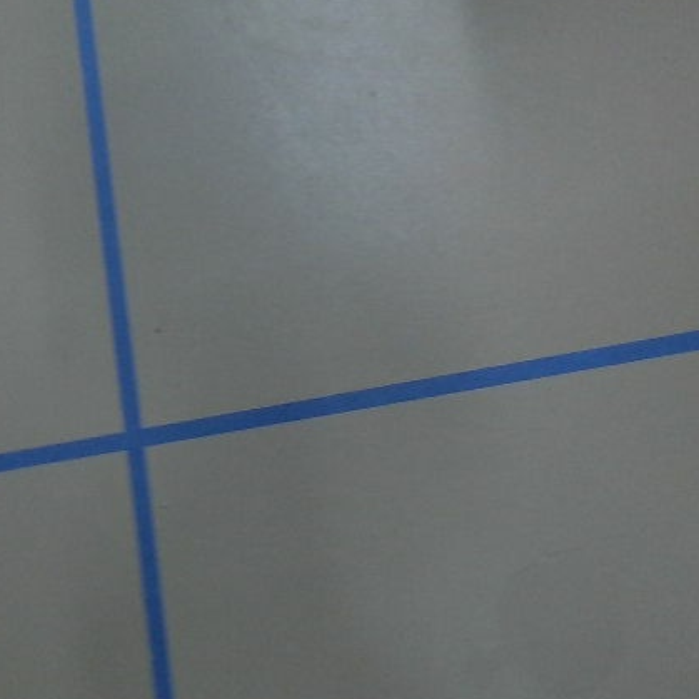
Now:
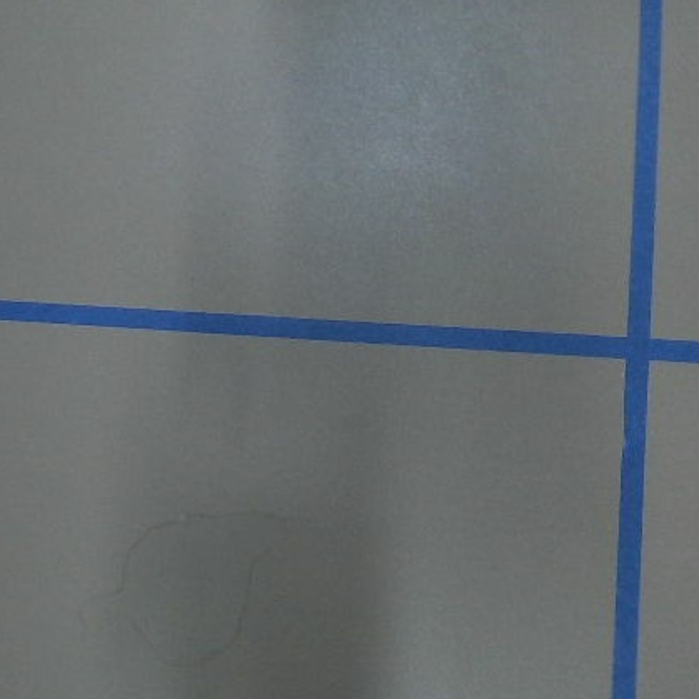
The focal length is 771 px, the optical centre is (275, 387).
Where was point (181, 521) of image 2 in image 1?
[539, 562]
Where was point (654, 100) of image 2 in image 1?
out of view
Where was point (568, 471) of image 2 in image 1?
out of view
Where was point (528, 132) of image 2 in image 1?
out of view
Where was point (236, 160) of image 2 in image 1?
[490, 219]
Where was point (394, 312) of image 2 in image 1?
[682, 322]
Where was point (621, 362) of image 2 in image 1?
out of view
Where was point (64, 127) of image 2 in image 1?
[315, 226]
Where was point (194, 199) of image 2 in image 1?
[460, 263]
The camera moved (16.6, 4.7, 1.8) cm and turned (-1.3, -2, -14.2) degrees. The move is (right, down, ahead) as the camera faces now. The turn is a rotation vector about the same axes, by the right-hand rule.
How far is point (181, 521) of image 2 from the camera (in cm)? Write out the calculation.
In image 1: (539, 562)
Lens distortion: small
With the camera's turn undone = (539, 562) rotated by (1.3, 2, 14.2) degrees = (518, 609)
Shift in x = 518 - 181 = 337 px
Pixels from centre = 518 - 275 = 243 px
Depth = (focal length * move right - pixels from centre * move ahead) / shift = (771 * 16.6 - 243 * 1.8) / 337 = (12798.6 - 437.4) / 337 = 12361.2 / 337 = 36.7 cm
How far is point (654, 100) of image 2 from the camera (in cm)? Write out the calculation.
In image 1: out of view, so can't triangulate
Depth by eye ~ 36.1 cm
